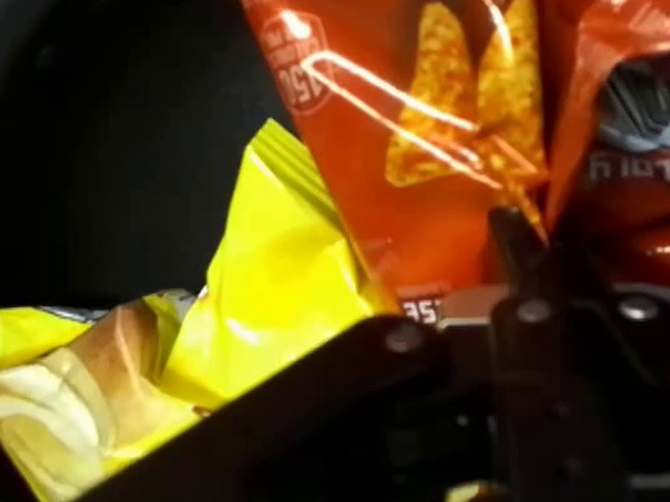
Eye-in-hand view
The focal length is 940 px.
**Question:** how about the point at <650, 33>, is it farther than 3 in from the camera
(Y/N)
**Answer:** Y.

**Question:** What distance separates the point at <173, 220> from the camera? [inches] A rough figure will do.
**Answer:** I'd estimate 11 in.

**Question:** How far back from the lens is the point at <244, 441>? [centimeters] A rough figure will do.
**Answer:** 10 cm from the camera.

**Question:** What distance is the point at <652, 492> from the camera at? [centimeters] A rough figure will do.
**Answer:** 10 cm.

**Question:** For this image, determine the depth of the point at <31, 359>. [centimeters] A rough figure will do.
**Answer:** Approximately 21 cm.

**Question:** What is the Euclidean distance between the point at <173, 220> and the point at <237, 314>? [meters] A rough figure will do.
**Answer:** Roughly 0.07 m in a straight line.

